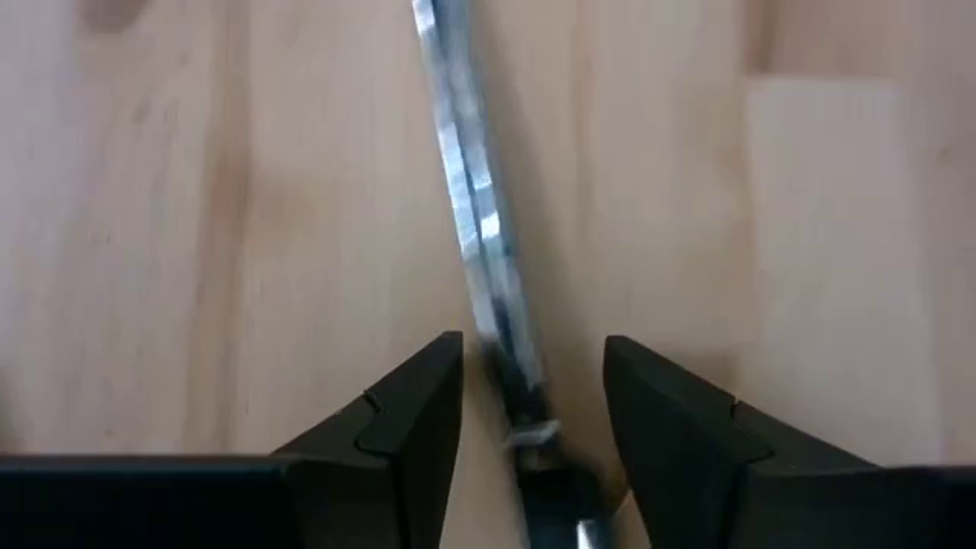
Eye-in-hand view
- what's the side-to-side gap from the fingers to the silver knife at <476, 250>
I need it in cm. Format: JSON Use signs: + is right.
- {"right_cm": -1.4}
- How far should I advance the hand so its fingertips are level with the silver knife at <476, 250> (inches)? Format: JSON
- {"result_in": 0.5}
